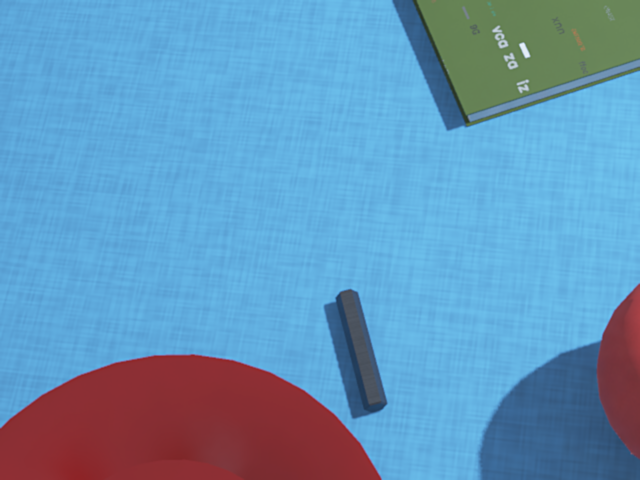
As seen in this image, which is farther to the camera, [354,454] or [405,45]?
[405,45]

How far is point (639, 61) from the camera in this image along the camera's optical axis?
2.166 feet

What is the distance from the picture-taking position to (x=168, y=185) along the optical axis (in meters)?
0.663

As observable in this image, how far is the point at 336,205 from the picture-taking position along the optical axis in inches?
25.56

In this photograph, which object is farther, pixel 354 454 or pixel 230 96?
pixel 230 96

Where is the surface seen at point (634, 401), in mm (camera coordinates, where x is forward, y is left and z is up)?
(536, -105, -54)

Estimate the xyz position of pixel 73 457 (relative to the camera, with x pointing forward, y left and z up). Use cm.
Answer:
(59.9, 9.2, -8.1)

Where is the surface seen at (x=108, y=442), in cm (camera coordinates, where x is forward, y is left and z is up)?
(60.1, 7.9, -7.6)

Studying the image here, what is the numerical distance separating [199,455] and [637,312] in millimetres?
172

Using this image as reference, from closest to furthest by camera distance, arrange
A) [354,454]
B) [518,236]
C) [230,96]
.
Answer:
[354,454] < [518,236] < [230,96]

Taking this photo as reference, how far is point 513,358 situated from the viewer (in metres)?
0.609

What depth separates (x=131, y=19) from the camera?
0.705 metres

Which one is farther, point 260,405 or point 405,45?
point 405,45

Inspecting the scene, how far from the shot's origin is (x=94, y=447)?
60.1cm

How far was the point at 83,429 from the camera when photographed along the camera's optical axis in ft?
1.975

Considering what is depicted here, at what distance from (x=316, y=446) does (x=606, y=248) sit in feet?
0.460

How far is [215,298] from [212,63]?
113mm

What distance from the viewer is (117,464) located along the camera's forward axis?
0.601 metres

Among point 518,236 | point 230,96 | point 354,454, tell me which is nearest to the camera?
point 354,454

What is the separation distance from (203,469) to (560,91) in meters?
0.215

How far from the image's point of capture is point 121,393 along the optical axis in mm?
605

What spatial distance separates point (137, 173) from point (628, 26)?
0.213 meters
